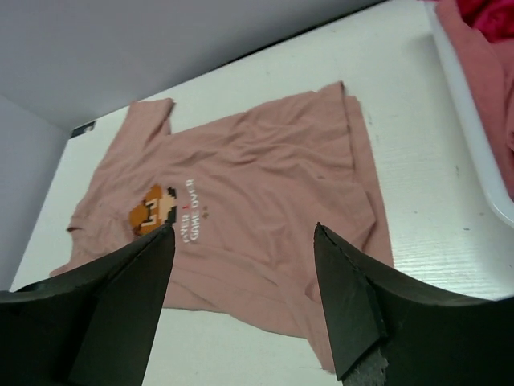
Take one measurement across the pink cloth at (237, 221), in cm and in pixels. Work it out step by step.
True size: about 34.4 cm
Edges: (207, 309), (280, 100)
Apparent size = sqrt((280 - 207)^2 + (309 - 100)^2) = 221 px
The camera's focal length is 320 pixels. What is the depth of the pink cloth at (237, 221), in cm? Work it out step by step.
Depth = focal length * true size / apparent size = 320 * 34.4 / 221 = 49.8 cm
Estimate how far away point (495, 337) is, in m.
0.04
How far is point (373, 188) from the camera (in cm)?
38.8
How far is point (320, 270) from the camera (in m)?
0.14
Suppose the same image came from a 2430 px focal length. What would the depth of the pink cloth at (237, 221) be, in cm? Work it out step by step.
Depth = focal length * true size / apparent size = 2430 * 34.4 / 221 = 378.2 cm
